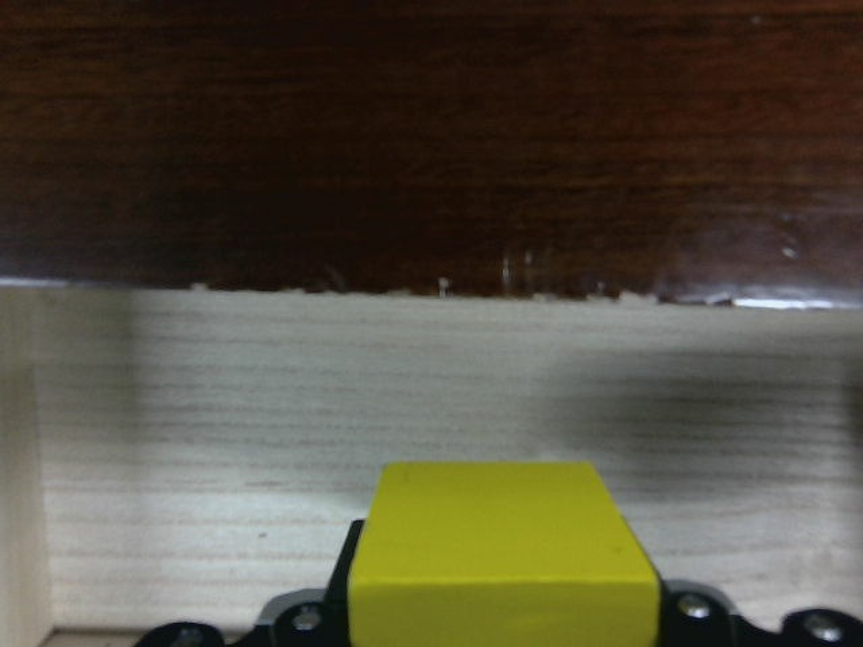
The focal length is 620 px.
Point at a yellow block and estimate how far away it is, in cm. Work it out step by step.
Pixel: (480, 553)
Endpoints: (355, 555), (645, 555)
Apparent size = 645 - 355 = 290 px
Physical size ~ 5.1 cm
Depth = focal length * physical size / apparent size = 620 * 5.1 / 290 = 10.9 cm
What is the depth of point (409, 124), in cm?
10.5
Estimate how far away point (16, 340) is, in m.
0.165
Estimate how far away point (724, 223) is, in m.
0.106
